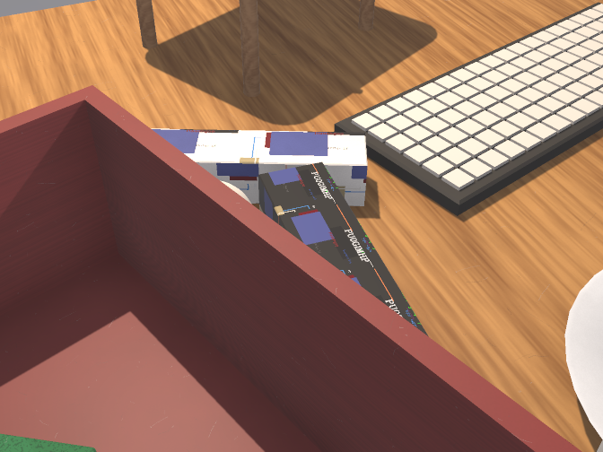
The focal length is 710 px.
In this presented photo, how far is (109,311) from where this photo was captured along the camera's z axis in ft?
1.408

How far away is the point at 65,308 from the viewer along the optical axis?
0.430 m

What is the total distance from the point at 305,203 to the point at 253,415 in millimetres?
139

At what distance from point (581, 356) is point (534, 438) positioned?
170mm

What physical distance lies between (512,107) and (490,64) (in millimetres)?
70

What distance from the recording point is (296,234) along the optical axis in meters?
0.427

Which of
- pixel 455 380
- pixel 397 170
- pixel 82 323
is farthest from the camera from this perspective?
pixel 397 170

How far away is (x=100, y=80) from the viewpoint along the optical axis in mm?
643

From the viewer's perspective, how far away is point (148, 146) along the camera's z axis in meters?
0.357

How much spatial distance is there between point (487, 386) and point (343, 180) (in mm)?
263

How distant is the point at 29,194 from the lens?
39.6cm

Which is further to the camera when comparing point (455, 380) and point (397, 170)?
point (397, 170)

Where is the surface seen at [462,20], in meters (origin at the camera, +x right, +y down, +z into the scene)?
(0.165, -0.211, 0.738)

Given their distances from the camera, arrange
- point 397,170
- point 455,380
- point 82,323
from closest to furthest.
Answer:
point 455,380 → point 82,323 → point 397,170

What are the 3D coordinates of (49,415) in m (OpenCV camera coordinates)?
(-0.133, 0.100, 0.374)

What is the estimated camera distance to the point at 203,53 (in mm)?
682

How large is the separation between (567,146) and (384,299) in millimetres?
255

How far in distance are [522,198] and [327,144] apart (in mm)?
147

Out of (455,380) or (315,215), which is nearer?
(455,380)

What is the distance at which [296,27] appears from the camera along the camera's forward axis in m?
0.724

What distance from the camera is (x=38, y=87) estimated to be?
2.077 ft

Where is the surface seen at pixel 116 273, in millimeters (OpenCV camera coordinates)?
(-119, 31, 453)
